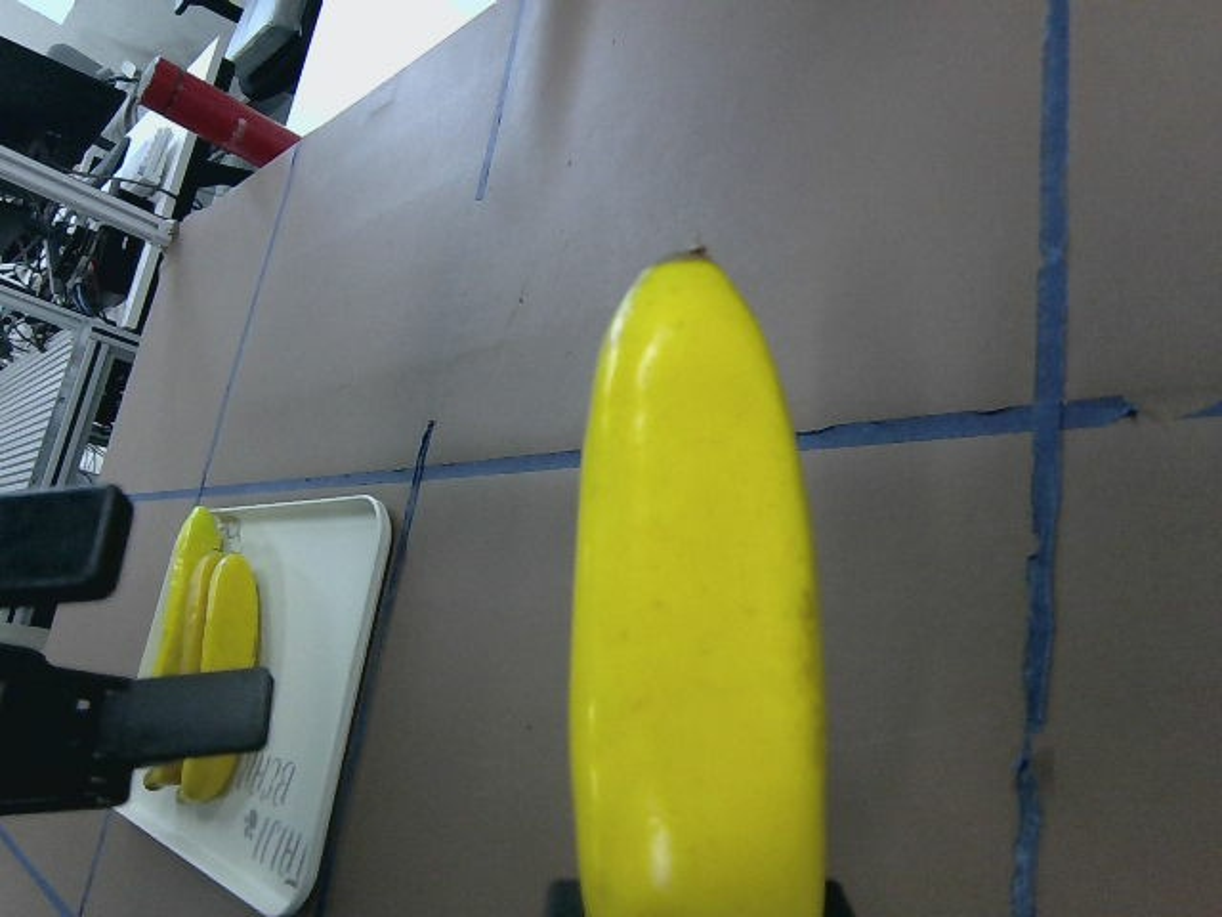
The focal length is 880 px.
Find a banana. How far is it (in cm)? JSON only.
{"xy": [697, 740], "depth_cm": 12.2}
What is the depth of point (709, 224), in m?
0.455
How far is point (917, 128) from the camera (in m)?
0.378
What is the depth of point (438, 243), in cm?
66.6
